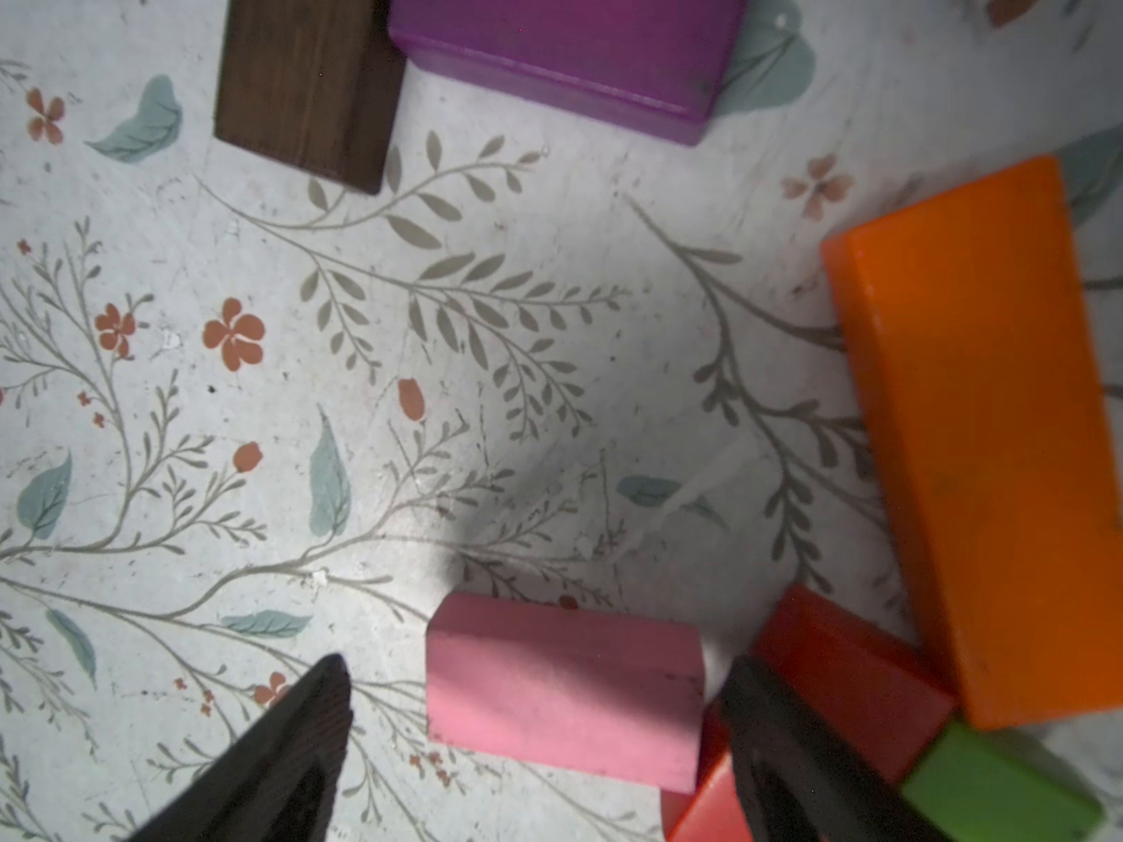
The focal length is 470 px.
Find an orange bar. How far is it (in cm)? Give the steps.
Position in the image: (955, 278)
Opposite edges: (938, 197), (1039, 720)
Apparent size = √((1039 − 938)² + (720 − 197)²) = 533 px
Physical size ≈ 8.8 cm
Distance from the camera = focal length × physical size / apparent size = 470 × 8.8 / 533 = 7.8 cm
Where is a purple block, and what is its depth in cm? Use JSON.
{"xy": [628, 62], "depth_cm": 7.8}
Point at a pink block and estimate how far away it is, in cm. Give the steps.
Position in the image: (562, 688)
Opposite edges: (426, 671), (702, 710)
Apparent size = √((702 − 426)² + (710 − 671)²) = 279 px
Physical size ≈ 5.9 cm
Distance from the camera = focal length × physical size / apparent size = 470 × 5.9 / 279 = 9.9 cm
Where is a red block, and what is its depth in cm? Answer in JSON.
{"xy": [857, 673], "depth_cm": 8.9}
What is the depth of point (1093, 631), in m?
0.081
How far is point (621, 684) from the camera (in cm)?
9.8
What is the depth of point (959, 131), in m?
0.083
